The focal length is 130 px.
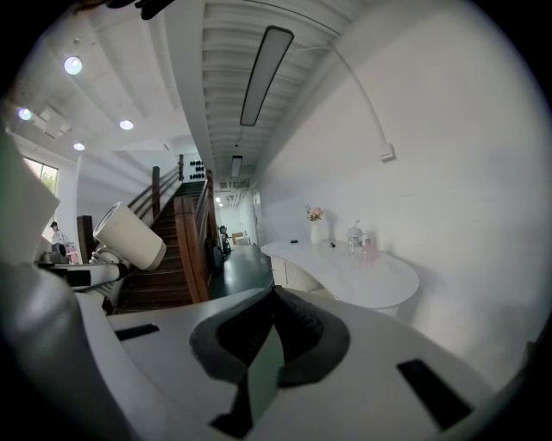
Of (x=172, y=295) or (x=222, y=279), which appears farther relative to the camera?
(x=222, y=279)

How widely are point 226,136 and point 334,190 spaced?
2.159 m

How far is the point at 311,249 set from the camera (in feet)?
3.061

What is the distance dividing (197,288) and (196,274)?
14.9cm

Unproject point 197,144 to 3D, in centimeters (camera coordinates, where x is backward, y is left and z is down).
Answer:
(-178.9, 128.3, -128.9)

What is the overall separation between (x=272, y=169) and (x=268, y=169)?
197 mm

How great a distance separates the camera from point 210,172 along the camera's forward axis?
2848 millimetres

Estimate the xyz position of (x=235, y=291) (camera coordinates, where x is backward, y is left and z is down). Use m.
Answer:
(-1.799, 0.599, 1.063)

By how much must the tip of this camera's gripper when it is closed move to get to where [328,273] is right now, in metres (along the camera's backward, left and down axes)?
(-0.435, -0.245, 0.181)

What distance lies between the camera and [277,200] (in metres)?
2.282

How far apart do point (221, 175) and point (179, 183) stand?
74.71 inches

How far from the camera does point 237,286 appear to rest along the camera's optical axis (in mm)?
1958

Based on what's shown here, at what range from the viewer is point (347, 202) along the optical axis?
927mm

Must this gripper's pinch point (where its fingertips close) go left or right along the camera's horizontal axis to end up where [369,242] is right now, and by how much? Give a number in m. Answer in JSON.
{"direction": "right", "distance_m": 0.498}

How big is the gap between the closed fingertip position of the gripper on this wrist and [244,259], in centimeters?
346.9

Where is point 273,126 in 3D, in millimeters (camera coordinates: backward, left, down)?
(-1956, 25, -1655)

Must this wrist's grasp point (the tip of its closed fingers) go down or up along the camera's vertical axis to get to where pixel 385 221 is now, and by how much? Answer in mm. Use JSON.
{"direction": "up", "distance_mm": 53}

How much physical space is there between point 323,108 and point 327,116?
0.400 ft

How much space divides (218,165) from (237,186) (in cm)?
104.1

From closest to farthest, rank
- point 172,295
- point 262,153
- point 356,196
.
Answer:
point 356,196 < point 172,295 < point 262,153

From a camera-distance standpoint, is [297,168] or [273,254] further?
[297,168]

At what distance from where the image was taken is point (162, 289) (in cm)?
118.5

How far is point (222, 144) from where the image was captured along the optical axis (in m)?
2.268

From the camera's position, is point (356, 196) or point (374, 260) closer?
point (374, 260)

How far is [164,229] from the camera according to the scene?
2245mm

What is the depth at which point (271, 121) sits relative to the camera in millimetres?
1809

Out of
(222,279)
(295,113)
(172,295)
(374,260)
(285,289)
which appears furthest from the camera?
(222,279)
